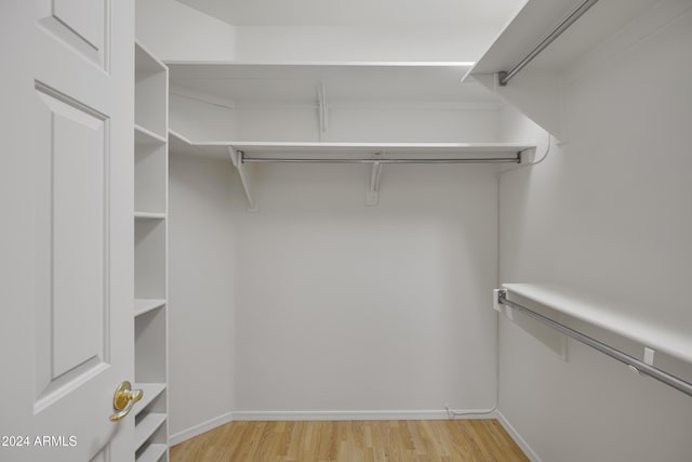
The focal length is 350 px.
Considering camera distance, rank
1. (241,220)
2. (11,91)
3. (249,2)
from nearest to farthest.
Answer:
(11,91) → (249,2) → (241,220)

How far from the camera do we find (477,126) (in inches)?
94.6

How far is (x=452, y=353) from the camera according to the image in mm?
2416

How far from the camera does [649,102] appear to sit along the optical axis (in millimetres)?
1210

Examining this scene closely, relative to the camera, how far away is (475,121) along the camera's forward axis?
2.40 metres

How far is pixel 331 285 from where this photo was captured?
242 cm

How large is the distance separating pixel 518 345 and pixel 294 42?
2.35m

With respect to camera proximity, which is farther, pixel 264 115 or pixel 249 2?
pixel 264 115

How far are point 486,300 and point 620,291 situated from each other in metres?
1.13

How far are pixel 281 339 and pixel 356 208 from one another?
103 cm

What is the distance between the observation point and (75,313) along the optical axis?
26.8 inches

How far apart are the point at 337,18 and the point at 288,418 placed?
261 cm

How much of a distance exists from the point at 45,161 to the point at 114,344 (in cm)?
42

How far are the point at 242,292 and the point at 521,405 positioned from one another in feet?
6.15

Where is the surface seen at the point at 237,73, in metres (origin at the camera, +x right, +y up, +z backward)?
(-0.60, 0.87, -1.93)

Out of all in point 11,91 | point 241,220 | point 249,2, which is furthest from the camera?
point 241,220

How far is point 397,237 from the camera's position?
241 cm

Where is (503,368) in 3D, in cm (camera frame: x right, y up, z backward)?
(105, -91, -234)

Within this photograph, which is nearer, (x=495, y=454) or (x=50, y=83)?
(x=50, y=83)

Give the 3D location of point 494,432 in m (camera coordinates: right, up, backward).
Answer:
(0.95, -1.28, -2.25)

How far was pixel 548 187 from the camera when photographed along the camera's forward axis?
5.92 ft

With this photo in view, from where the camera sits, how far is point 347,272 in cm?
242

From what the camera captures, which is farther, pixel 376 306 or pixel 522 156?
pixel 376 306
